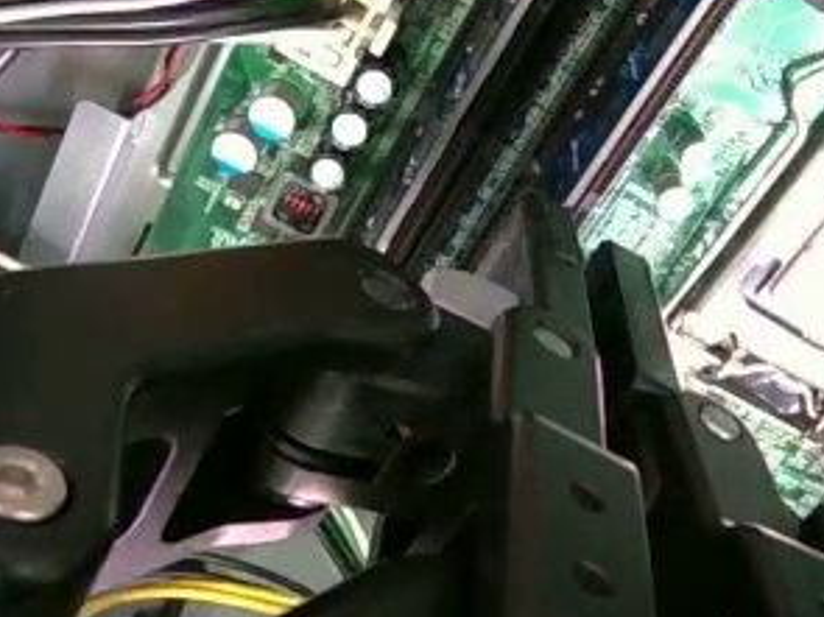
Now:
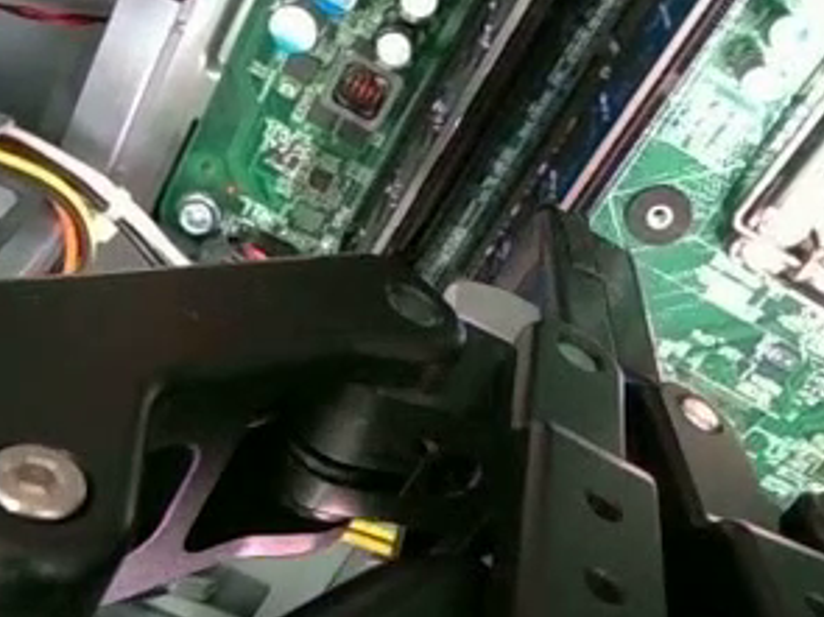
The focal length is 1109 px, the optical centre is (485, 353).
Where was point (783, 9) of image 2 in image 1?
[697, 132]
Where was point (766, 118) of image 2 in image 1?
[685, 229]
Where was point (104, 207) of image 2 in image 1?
hidden
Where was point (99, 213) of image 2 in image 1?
hidden
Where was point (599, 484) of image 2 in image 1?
on the gripper
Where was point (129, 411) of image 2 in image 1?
on the gripper
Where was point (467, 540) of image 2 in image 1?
on the gripper
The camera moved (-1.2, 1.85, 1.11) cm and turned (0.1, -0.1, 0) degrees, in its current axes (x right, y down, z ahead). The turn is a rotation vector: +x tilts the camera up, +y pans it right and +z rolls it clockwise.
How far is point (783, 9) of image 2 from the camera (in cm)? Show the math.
Match in image 1: (697, 132)
Lens distortion: small
Corrected for the turn = (697, 132) rotated by (-0.1, 0.1, 0) degrees = (699, 134)
Disparity in y = 134 - 9 = 125 px
Pixels from centre = 134 - 353 = -219 px
Depth = (focal length * move down - pixels from centre * move ahead) / disparity = (1109 * 1.85 - (-219) * 1.11) / 125 = (2051.65 - (-243.09)) / 125 = 2294.74 / 125 = 18.4 cm
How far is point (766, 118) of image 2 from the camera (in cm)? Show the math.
Match in image 1: (685, 229)
Lens distortion: small
Corrected for the turn = (685, 229) rotated by (-0.1, 0.1, 0) degrees = (687, 231)
Disparity in y = 231 - 118 = 113 px
Pixels from centre = 231 - 353 = -122 px
Depth = (focal length * move down - pixels from centre * move ahead) / disparity = (1109 * 1.85 - (-122) * 1.11) / 113 = (2051.65 - (-135.42)) / 113 = 2187.07 / 113 = 19.4 cm
